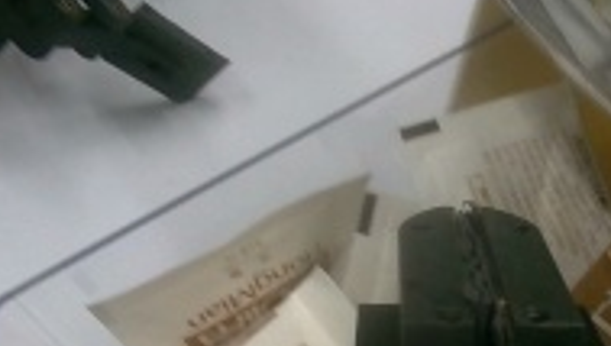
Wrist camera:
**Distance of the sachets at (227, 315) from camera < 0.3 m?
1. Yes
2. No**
1

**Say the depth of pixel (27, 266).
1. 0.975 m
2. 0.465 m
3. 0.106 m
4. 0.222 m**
4

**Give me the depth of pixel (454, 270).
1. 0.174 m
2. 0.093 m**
2

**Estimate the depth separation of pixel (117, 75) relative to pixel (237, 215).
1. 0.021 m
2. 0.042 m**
2

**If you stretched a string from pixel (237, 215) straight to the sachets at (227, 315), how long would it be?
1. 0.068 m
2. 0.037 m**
1

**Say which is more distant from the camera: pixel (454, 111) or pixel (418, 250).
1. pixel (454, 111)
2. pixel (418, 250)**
1

